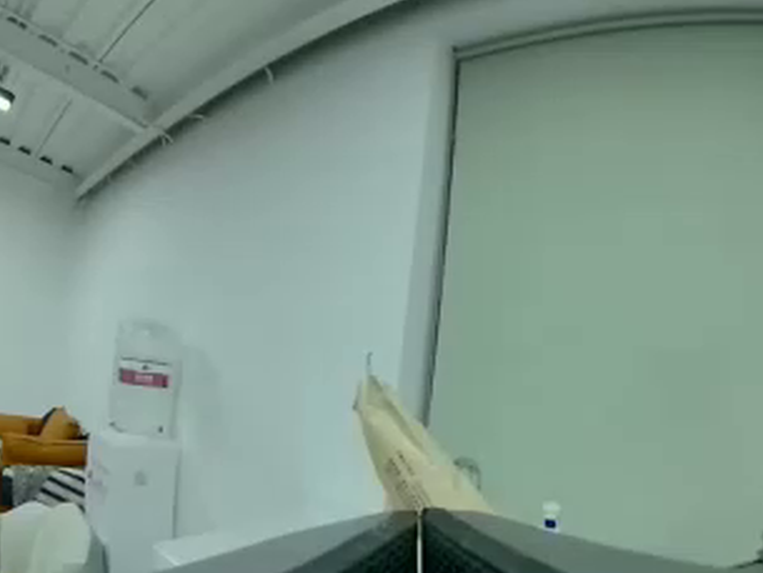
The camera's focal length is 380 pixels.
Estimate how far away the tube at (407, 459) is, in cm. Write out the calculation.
Real size ≈ 3.2 cm
Endpoints: (382, 483), (431, 437)
Size in pixels = √((431 − 382)² + (483 − 437)²) = 67 px
Distance = focal length × real size ÷ size in pixels = 380 × 3.2 ÷ 67 = 18.1 cm
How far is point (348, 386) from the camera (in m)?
1.07
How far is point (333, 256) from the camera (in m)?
1.21
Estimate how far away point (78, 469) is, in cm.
148.0
